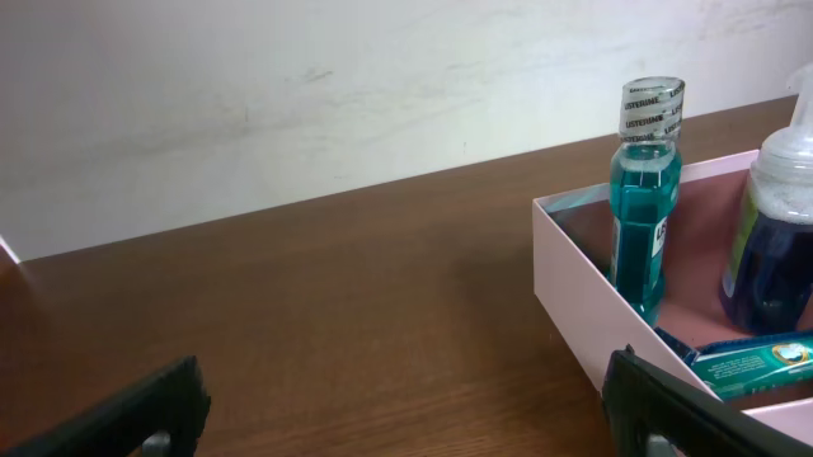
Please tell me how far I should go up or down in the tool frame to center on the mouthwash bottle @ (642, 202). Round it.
0.02m down
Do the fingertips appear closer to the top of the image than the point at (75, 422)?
yes
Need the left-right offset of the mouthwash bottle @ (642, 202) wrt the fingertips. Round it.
0.14m right
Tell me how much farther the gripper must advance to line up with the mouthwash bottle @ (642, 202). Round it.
about 0.15m
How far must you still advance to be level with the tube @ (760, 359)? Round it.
about 0.11m
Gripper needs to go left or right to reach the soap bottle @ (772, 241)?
right
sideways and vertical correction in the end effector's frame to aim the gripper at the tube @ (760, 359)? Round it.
0.21m right / 0.10m down
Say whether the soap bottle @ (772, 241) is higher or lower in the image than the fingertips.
higher
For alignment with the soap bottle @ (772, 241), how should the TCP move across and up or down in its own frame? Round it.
0.22m right / 0.04m down
